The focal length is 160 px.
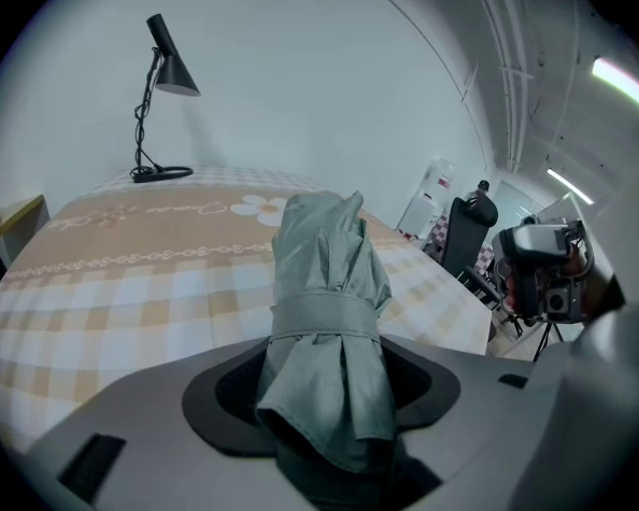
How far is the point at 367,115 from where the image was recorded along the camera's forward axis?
831mm

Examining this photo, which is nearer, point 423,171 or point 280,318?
point 280,318

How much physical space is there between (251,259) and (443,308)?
351 mm

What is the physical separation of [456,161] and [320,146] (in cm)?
212.9

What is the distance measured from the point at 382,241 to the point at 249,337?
382 mm

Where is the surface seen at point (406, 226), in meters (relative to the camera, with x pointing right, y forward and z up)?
(0.982, 1.694, 0.331)

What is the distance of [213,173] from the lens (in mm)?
510

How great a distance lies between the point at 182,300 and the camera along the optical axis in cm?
14.2

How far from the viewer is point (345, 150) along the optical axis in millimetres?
932

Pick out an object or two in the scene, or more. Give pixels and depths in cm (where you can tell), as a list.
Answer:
- umbrella (325, 292): 9.5 cm
- tripod (542, 342)

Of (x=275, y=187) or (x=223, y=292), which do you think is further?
(x=275, y=187)

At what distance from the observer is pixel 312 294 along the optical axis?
0.096 meters

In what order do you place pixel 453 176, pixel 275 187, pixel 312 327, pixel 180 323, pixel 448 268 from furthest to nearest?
pixel 453 176 > pixel 448 268 > pixel 275 187 > pixel 180 323 > pixel 312 327

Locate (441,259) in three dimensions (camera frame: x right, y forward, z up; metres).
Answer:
(0.747, 0.853, -0.027)

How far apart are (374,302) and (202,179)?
60.8 centimetres

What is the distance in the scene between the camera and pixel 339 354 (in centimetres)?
7.6

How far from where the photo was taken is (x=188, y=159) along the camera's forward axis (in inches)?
22.77

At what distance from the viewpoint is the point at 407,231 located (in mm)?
1680
